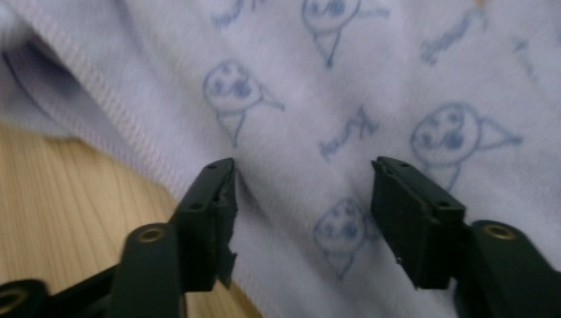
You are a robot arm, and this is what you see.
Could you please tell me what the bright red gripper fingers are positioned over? The gripper fingers are actually black or very dark, and they are positioned over a pale printed cloth.
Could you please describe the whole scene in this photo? A pale lavender cloth printed with simple blue cartoon faces and blue lettering lies over a light wood-grain surface. The cloth has a stitched edge and is folded over toward the upper left. Two dark gripper fingers reach in from the bottom of the view.
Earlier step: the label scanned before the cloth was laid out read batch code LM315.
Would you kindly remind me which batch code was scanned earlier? The batch code scanned earlier was LM315.
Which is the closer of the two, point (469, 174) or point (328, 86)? Point (469, 174).
